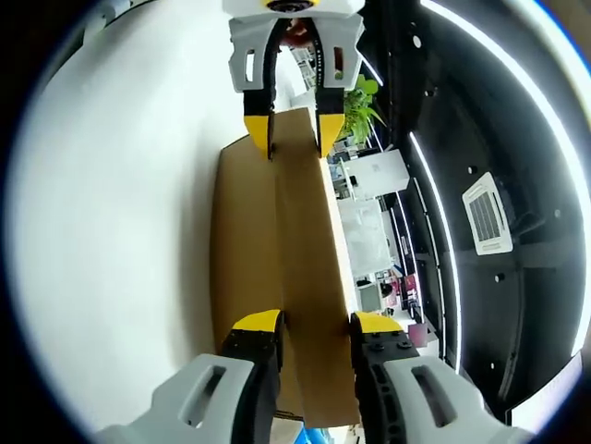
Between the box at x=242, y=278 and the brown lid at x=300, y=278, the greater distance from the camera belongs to the box.
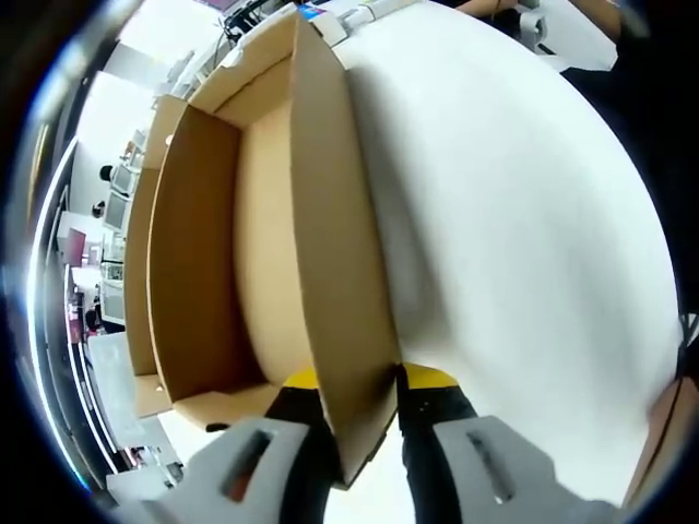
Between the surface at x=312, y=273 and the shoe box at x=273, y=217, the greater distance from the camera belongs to the shoe box at x=273, y=217.
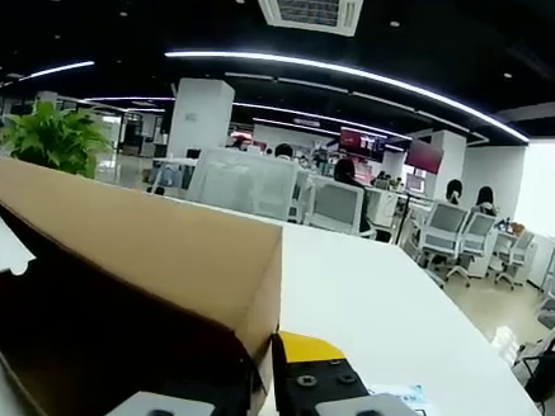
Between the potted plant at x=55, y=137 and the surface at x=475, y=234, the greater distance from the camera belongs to the surface at x=475, y=234.
